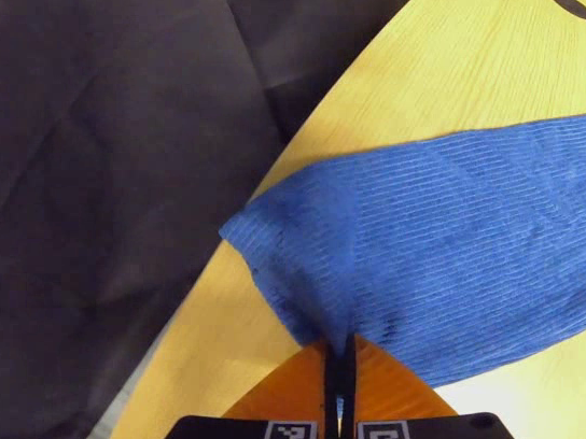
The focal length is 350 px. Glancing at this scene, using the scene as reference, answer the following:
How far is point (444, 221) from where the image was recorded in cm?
18.9

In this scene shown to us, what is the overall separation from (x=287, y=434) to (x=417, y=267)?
14.0 cm

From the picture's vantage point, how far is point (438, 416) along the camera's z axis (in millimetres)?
75

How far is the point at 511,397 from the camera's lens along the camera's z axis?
15.3 centimetres

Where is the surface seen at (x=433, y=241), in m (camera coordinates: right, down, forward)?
(0.081, 0.015, 0.187)

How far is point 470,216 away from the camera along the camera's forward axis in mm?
188

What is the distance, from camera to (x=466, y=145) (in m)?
0.20

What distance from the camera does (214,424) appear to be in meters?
0.07

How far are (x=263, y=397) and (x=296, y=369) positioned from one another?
0.85 inches

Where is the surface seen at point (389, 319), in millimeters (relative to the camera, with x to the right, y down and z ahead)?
(51, 62, 175)

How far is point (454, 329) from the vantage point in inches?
6.57

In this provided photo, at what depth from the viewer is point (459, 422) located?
6.5cm

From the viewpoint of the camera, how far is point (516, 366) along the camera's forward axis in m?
0.16

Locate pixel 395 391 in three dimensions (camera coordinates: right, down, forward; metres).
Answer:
(0.031, 0.062, 0.093)
